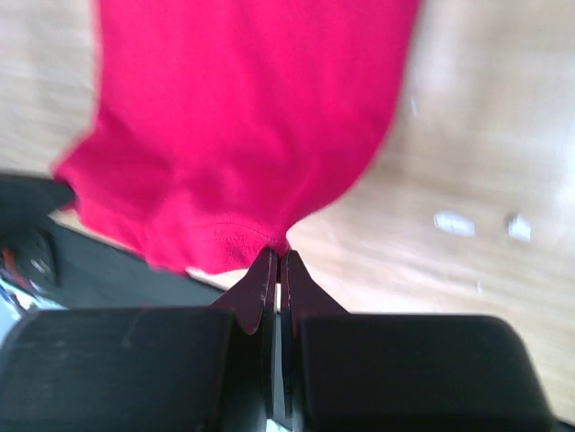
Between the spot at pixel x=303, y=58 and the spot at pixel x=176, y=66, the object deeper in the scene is the spot at pixel x=176, y=66.
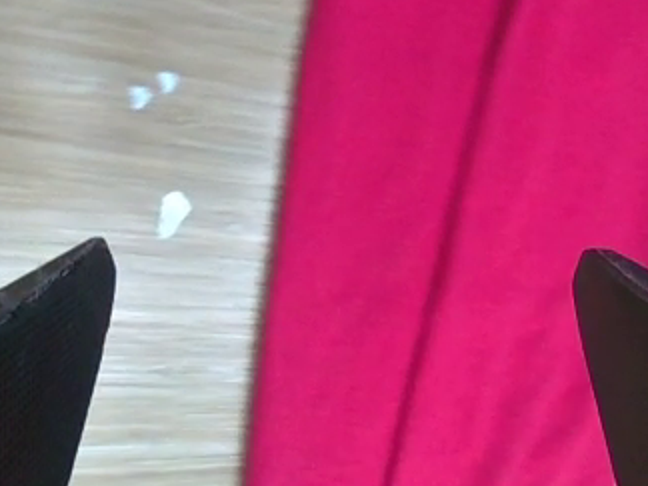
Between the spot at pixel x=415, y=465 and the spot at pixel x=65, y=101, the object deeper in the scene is the spot at pixel x=415, y=465.
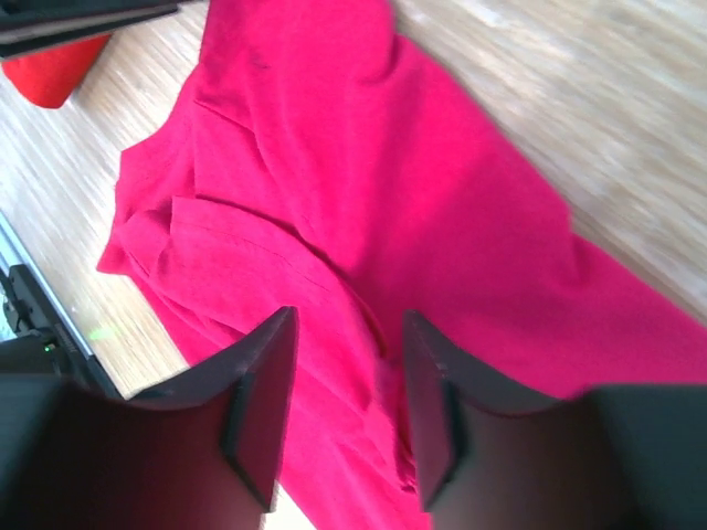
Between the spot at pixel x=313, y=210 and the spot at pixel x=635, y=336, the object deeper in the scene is the spot at pixel x=313, y=210.
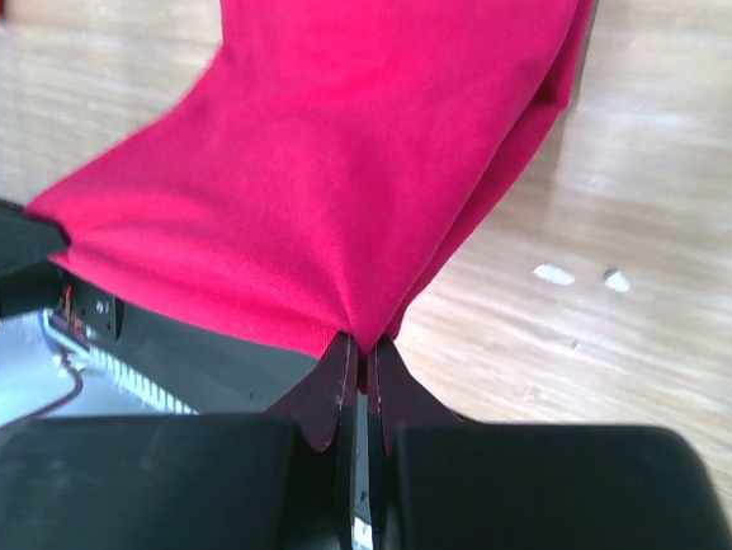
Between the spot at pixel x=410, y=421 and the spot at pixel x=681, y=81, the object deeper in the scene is the spot at pixel x=681, y=81.
